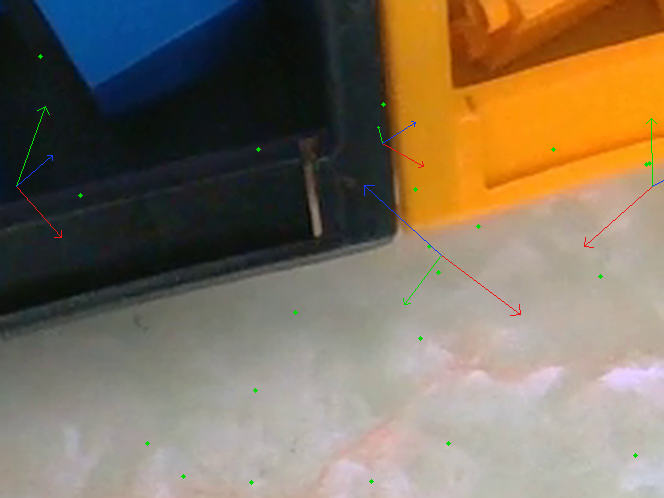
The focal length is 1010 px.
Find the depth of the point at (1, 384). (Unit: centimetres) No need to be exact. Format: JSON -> {"answer_cm": 21}
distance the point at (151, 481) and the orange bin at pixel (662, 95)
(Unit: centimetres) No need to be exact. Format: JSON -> {"answer_cm": 13}
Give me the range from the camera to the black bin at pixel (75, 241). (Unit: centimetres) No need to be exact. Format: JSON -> {"answer_cm": 18}
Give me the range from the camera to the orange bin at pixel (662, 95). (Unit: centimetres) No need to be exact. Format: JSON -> {"answer_cm": 19}
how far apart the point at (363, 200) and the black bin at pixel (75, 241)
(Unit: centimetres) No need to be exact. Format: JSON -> {"answer_cm": 5}
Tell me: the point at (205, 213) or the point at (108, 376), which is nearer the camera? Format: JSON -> {"answer": "point at (205, 213)"}
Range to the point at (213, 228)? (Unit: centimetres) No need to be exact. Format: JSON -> {"answer_cm": 18}
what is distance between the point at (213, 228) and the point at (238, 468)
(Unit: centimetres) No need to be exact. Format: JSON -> {"answer_cm": 6}
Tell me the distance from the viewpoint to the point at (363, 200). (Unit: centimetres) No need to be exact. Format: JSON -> {"answer_cm": 18}
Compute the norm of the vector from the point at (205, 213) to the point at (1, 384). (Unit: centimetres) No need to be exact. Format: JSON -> {"answer_cm": 7}
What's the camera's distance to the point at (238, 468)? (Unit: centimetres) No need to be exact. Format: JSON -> {"answer_cm": 21}
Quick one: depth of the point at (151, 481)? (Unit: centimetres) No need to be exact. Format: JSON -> {"answer_cm": 21}
